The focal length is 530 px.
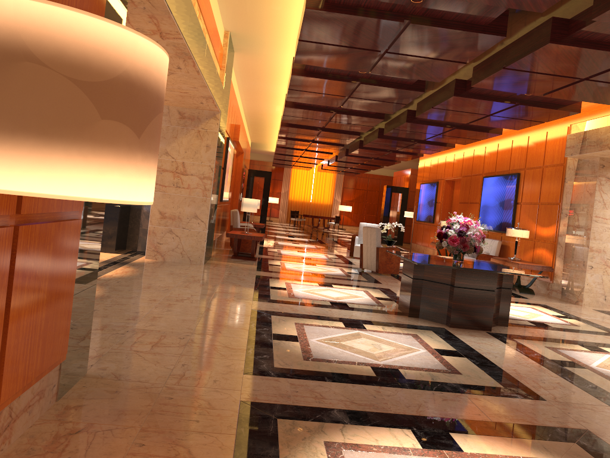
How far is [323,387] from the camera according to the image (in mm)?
3730

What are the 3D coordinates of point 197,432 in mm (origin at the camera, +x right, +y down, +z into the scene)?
(-571, 1192, 2802)

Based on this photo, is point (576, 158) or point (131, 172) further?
point (576, 158)

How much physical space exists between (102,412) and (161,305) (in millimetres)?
2909

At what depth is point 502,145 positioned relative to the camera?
1359cm

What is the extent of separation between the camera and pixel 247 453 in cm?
264

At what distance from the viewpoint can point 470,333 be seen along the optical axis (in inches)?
242

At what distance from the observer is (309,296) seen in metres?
7.42

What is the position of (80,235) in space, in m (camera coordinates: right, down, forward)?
(-1.30, 0.16, 3.06)

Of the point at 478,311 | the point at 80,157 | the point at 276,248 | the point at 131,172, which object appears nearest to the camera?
the point at 80,157

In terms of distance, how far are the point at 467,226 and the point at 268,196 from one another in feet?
51.9

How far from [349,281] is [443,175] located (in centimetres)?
961

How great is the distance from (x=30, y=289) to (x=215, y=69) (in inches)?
239

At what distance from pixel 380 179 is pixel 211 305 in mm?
29028

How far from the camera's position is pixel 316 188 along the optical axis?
111 ft

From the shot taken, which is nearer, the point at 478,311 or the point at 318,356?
the point at 318,356

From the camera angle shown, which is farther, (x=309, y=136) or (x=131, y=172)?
(x=309, y=136)

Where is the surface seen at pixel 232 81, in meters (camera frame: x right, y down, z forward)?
(-1.68, -2.91, 12.23)

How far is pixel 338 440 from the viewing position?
114 inches

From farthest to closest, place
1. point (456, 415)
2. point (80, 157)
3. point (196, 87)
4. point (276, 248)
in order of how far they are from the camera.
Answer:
point (276, 248)
point (196, 87)
point (456, 415)
point (80, 157)

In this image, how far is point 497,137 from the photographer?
14.0 metres

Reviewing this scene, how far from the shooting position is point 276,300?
679 cm

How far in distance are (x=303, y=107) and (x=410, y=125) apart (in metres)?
2.44
